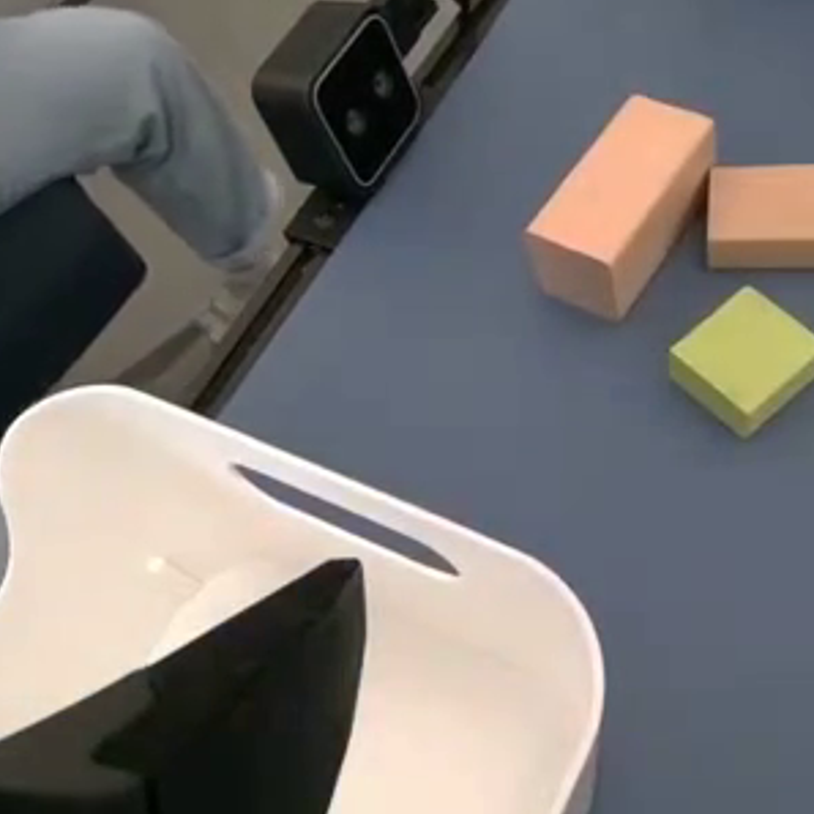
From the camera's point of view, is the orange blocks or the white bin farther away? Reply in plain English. The orange blocks is more distant.
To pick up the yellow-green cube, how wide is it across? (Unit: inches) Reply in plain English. roughly 1.3 inches
